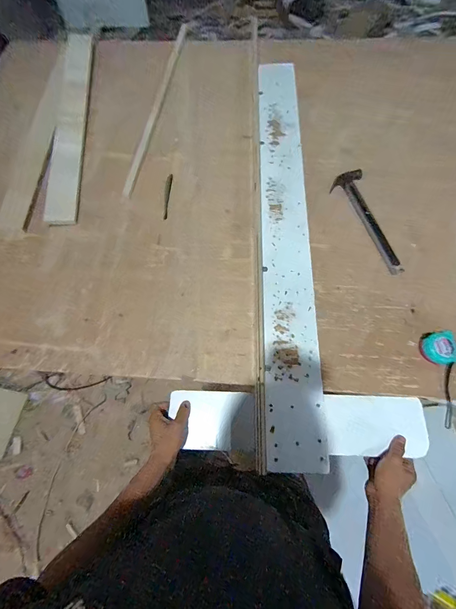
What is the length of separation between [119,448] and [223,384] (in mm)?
989

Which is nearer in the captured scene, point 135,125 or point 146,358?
point 146,358

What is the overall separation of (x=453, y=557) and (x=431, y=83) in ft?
5.489

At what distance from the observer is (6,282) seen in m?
0.768

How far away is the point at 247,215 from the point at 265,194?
8.1 centimetres

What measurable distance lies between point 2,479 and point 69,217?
1268mm

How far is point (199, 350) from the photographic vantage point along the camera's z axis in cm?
66.1

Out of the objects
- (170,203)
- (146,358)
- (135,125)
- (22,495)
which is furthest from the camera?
(22,495)

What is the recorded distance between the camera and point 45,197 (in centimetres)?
81.0

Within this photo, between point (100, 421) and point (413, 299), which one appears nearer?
point (413, 299)

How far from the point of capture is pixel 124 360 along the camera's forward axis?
664 mm

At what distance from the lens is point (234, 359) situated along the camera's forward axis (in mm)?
648

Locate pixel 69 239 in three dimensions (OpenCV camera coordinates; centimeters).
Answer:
(-42.9, -17.5, 76.9)

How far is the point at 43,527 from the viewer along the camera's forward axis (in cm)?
122.1

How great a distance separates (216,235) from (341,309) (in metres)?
0.381

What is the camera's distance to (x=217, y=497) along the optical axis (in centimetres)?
50.4

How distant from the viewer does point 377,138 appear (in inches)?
35.27

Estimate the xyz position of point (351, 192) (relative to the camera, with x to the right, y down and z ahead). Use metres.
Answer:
(0.341, -0.311, 0.787)

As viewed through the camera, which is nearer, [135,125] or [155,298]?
[155,298]

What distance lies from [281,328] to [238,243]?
0.873ft

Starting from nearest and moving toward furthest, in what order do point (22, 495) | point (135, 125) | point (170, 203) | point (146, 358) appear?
point (146, 358), point (170, 203), point (135, 125), point (22, 495)

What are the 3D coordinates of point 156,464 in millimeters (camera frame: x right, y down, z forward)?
(-130, 291, 518)

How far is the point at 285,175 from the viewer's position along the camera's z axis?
0.788m
